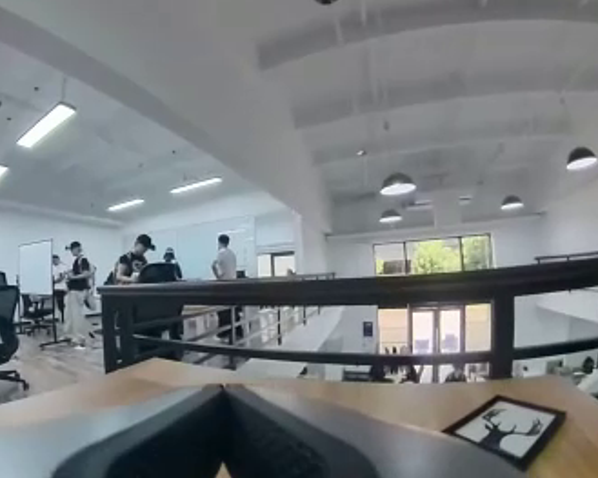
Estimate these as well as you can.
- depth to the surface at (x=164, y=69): 150 cm
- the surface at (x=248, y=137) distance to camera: 272 cm
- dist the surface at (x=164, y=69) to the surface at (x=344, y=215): 547 cm
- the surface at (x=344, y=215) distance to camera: 660 cm
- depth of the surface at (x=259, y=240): 575 cm
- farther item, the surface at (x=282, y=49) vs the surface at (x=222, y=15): the surface at (x=282, y=49)
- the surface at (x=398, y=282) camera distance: 78 cm
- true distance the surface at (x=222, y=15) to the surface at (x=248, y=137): 135 cm
